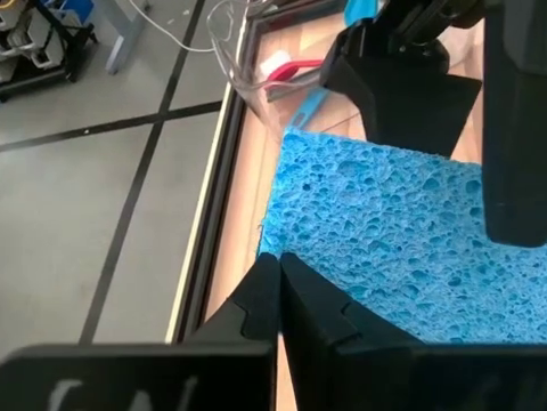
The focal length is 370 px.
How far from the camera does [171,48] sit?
2.27 meters

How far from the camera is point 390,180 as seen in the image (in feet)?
0.38

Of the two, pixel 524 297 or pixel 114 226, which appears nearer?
pixel 524 297

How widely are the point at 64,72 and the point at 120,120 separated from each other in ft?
2.61

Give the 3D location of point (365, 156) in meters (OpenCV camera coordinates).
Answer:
(0.028, -0.015, 0.118)

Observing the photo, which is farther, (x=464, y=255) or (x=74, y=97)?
(x=74, y=97)

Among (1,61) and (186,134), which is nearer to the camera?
(186,134)

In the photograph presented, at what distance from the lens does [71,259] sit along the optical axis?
1.69 m

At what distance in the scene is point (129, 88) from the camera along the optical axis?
2.23 metres

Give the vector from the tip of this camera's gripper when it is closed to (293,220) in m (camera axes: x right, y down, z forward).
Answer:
(0.004, -0.015, 0.001)

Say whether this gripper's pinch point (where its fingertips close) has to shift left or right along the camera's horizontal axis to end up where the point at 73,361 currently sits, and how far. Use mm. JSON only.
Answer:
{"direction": "left", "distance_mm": 20}

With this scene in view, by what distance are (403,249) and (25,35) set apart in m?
2.91

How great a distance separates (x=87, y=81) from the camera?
2.46 meters

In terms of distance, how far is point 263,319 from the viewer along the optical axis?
0.218ft

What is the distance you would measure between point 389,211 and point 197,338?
0.07 metres

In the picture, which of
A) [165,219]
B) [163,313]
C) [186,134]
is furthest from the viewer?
[186,134]

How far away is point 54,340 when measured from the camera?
1.49 metres

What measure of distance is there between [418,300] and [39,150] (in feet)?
8.76

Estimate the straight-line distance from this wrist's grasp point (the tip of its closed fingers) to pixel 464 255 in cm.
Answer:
5.5

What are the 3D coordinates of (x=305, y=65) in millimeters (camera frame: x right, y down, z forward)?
(38, -165, 440)

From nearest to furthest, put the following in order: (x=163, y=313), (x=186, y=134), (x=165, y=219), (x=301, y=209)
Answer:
(x=301, y=209) → (x=163, y=313) → (x=165, y=219) → (x=186, y=134)

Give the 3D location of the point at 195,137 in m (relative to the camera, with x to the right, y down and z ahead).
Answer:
(-0.383, -0.331, 1.781)

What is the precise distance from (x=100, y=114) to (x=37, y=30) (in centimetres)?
73.6

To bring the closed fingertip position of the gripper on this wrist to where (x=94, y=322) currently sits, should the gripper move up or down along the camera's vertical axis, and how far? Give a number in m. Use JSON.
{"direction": "down", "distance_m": 0.461}

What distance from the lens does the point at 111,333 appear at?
1.40 m

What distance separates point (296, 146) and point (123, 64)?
8.690 ft

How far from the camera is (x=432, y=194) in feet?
0.38
